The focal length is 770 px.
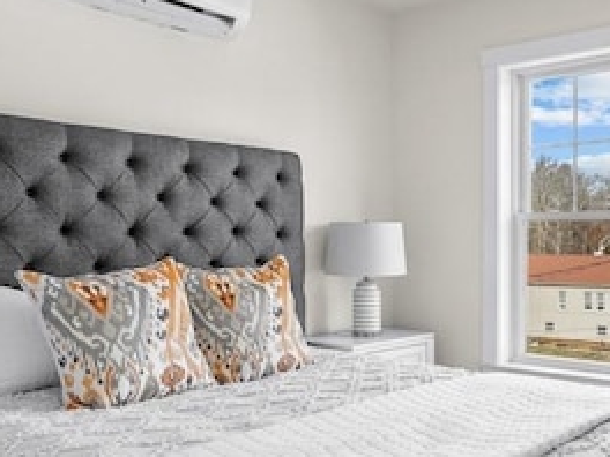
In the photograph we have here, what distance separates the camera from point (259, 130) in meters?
3.48

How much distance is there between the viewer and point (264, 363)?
2466 millimetres

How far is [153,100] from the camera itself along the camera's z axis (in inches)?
122

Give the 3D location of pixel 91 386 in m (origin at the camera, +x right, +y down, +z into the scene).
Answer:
(-0.53, 0.40, 2.04)

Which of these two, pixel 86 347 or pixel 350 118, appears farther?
pixel 350 118

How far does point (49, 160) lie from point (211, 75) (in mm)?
871

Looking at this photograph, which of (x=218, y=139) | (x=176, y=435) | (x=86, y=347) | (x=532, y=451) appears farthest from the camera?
(x=218, y=139)

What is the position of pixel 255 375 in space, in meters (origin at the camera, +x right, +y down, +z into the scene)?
(-0.14, 0.46, 2.43)

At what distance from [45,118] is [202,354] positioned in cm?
104

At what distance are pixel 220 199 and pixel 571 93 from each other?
67.5 inches

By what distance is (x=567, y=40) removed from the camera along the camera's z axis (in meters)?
3.35

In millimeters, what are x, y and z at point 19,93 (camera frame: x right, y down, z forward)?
(-924, -444, 2767)

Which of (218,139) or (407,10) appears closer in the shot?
(218,139)

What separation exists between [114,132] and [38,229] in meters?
0.45

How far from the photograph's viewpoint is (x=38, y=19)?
2.81 meters

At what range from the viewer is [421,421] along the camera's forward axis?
1.68 metres

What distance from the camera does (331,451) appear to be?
147cm

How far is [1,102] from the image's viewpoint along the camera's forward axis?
2.73 m

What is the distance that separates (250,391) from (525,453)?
3.25 feet

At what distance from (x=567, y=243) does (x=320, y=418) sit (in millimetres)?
2211

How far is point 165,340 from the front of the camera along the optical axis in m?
2.22

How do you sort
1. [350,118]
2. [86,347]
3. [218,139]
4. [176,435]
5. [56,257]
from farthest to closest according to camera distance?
[350,118] → [218,139] → [56,257] → [86,347] → [176,435]

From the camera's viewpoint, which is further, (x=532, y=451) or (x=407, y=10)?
(x=407, y=10)
